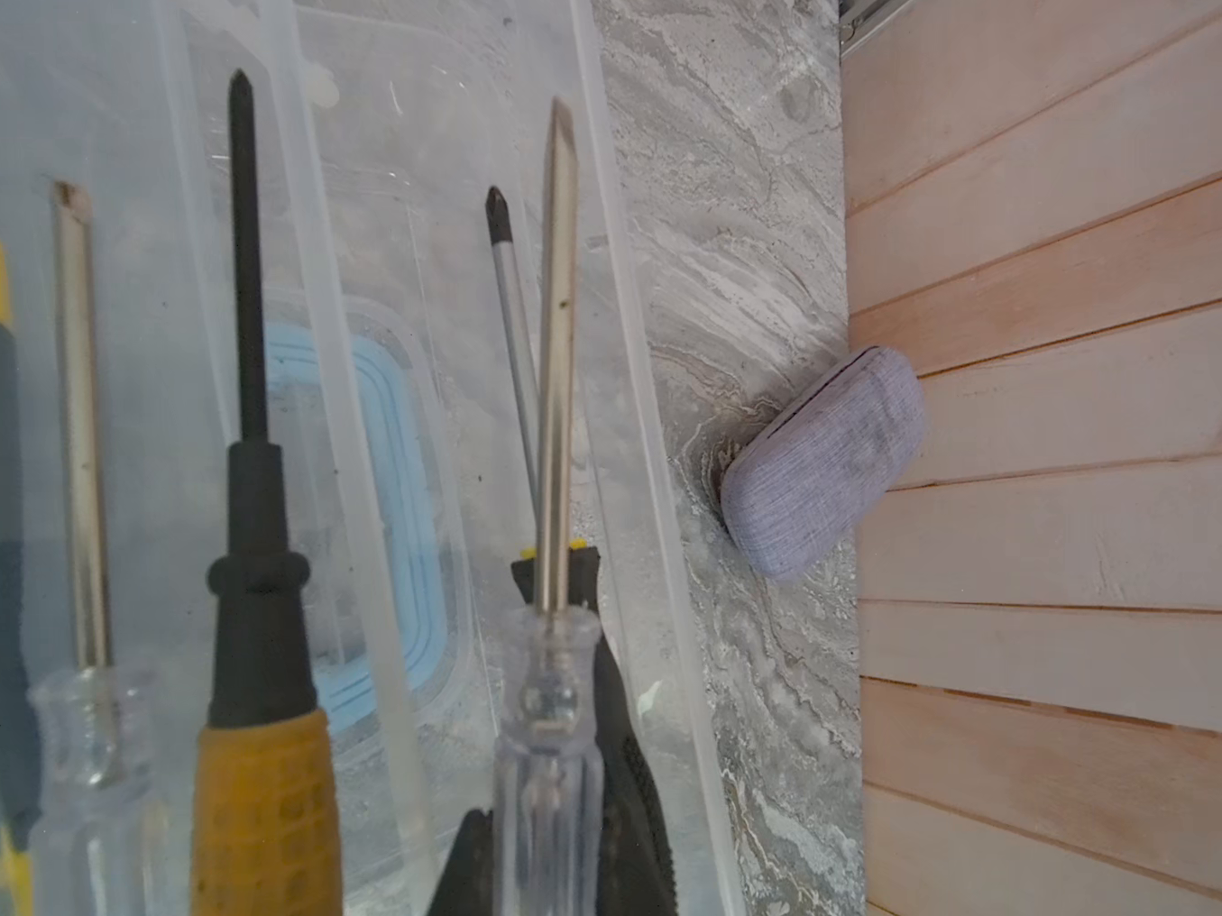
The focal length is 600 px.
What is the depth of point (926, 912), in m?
0.374
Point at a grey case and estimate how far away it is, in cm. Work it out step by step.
Pixel: (822, 463)
Edges: (782, 413), (871, 505)
Span in pixels = sqrt((871 - 782)**2 + (505 - 413)**2) = 128 px
Actual span ~ 6.4 cm
Depth = focal length * actual span / span in pixels = 600 * 6.4 / 128 = 30.0 cm
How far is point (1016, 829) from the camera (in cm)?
33.8
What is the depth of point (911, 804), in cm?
38.5
